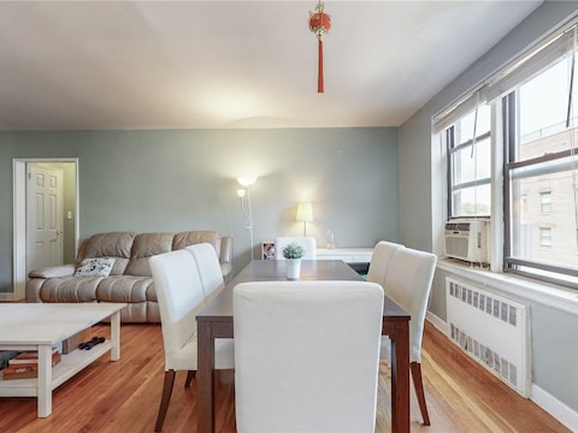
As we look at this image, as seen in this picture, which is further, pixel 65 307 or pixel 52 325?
pixel 65 307

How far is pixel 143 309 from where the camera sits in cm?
319

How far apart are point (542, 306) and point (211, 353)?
1.84m

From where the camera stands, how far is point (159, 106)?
10.9 ft

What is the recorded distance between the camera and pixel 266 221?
4170mm

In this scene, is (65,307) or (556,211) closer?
(556,211)

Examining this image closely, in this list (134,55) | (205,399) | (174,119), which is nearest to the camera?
(205,399)

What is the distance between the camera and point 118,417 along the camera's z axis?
1716 millimetres

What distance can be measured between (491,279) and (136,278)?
336cm

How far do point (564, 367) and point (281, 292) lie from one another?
172 centimetres

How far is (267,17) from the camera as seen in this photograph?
185 cm

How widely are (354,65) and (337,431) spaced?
8.04 ft

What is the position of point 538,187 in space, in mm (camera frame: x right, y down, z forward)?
(1633, -194, 1982)

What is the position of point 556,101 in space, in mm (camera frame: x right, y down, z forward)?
(1610, -692, 1823)

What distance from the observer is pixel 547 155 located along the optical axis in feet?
6.20

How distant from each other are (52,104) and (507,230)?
14.7 ft

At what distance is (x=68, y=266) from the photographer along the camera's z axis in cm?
360

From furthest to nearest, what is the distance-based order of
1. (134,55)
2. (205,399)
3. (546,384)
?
(134,55)
(546,384)
(205,399)

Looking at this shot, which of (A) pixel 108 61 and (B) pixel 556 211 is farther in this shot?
(A) pixel 108 61

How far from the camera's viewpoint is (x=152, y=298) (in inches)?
126

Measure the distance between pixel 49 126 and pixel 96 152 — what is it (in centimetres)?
64

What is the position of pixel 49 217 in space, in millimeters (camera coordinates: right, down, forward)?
(-3753, 8, 4717)

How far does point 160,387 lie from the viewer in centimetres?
203
